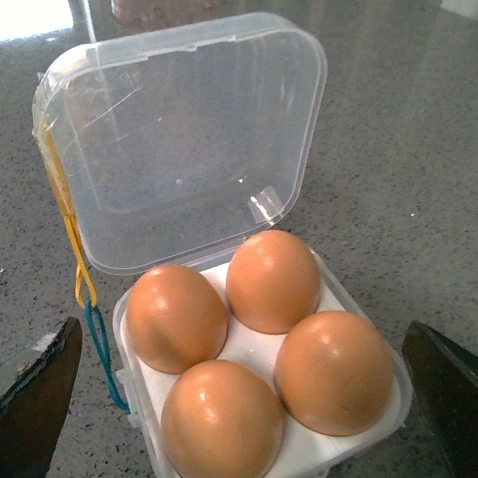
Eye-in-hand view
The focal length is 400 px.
Tell the distance of the fingers tips to the egg at (222, 413). In meters, please. Answer in JSON.
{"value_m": 0.037}
